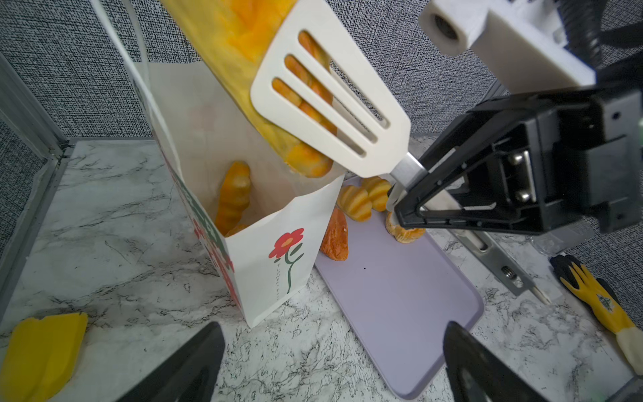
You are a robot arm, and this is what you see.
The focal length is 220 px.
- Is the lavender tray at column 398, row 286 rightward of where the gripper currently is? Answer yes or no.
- yes
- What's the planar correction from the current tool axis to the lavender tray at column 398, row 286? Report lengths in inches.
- right by 5 inches, then down by 9 inches
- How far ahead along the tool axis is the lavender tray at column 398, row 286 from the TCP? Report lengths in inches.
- 10 inches
